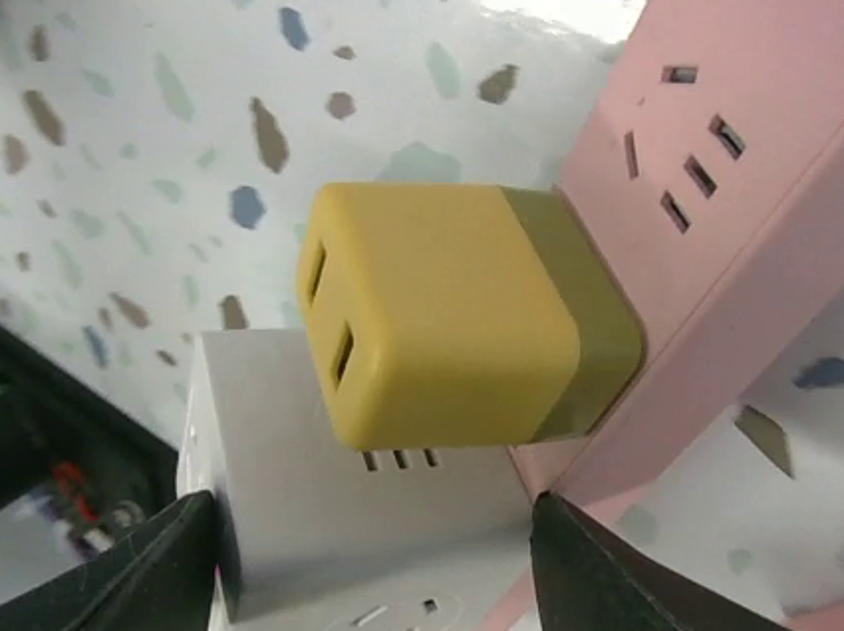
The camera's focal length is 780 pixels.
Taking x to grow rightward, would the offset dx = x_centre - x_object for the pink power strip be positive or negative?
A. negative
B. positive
A

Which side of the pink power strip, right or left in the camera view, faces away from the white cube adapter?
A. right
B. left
A

